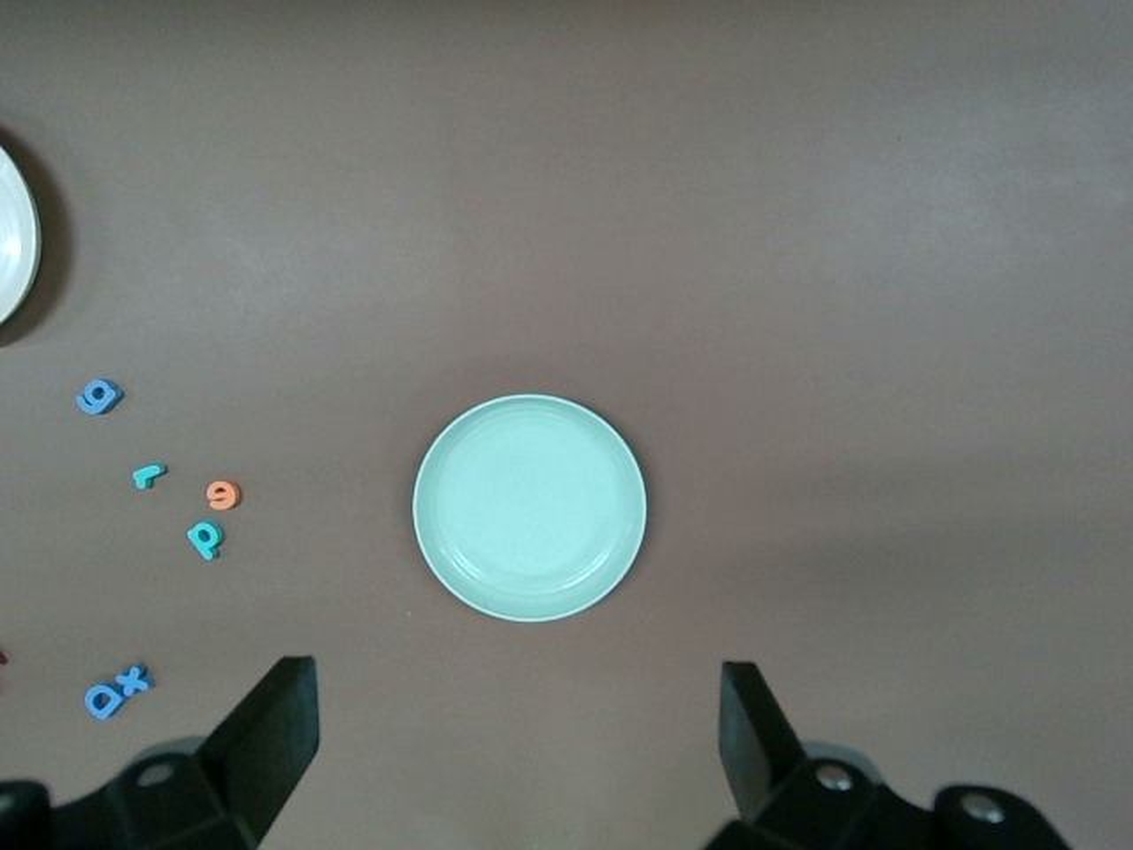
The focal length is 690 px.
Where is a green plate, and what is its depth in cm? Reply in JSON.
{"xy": [528, 496], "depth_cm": 60.0}
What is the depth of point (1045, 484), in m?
0.599
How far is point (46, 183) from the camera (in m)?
0.574
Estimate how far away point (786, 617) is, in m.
0.617
